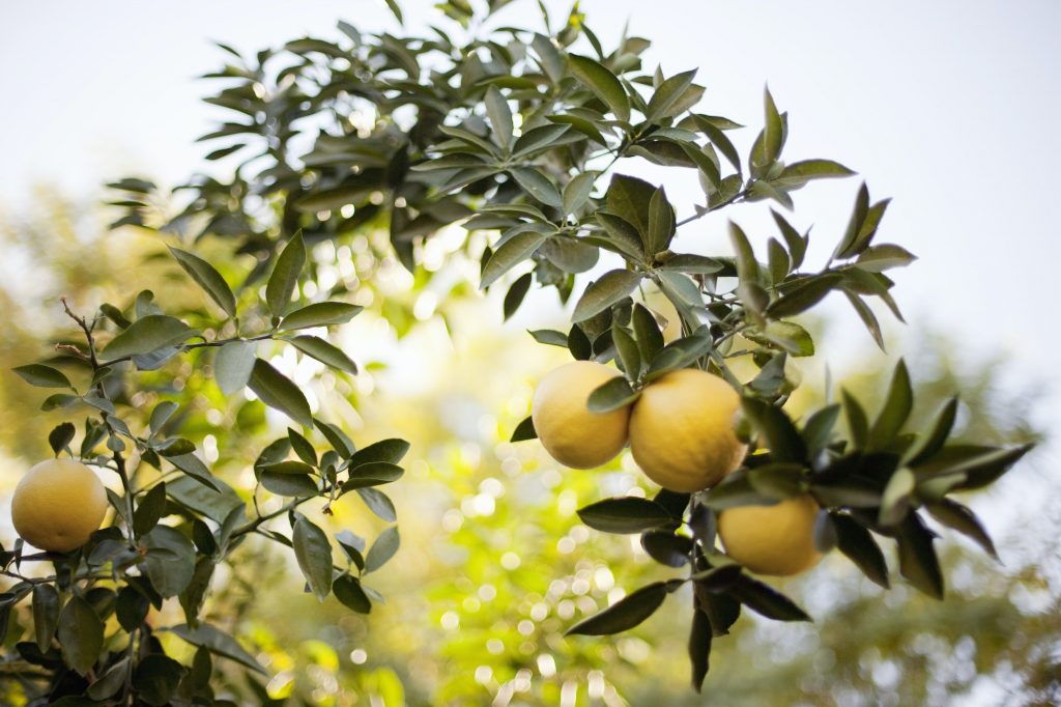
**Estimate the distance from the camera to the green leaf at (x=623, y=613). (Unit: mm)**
591

